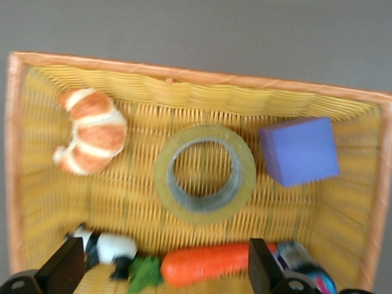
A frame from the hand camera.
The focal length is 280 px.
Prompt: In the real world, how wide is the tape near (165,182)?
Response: Probably around 11.2 cm.

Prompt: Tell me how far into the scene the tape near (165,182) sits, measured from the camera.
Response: Roughly 31.2 cm from the viewpoint.

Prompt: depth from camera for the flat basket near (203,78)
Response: The camera is 28.1 cm from the flat basket near (203,78).

